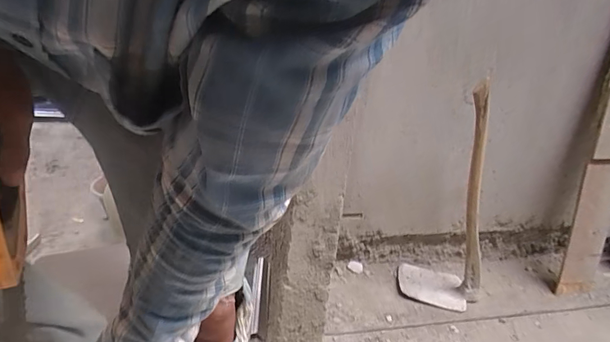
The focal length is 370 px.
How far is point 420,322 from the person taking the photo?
3.870ft

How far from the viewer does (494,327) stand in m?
1.169

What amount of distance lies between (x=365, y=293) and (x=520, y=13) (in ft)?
3.316

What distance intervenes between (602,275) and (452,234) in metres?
0.688

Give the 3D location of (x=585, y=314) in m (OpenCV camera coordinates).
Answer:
(0.922, 0.472, 1.232)

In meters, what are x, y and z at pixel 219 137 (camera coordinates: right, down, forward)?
(-0.050, -0.020, 0.220)

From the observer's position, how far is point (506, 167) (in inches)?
47.87

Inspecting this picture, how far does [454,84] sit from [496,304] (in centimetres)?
76.0

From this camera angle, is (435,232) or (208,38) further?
(435,232)

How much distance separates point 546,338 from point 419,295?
14.97 inches

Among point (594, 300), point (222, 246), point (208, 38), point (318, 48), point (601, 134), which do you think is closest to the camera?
point (318, 48)

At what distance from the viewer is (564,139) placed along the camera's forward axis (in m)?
1.232

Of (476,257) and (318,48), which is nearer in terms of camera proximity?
(318,48)

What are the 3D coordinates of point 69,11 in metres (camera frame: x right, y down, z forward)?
(-0.127, -0.086, 0.202)

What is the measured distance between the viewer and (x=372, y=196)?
3.960ft

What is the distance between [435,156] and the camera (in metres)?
1.143

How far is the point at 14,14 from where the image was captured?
0.212 metres

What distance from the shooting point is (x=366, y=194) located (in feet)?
3.943

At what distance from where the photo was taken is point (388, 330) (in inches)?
44.57

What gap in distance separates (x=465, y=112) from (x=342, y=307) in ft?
2.307

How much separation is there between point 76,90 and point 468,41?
42.87 inches

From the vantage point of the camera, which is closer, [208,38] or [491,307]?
[208,38]

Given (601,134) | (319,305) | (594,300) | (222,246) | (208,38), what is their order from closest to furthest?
(208,38), (222,246), (319,305), (601,134), (594,300)
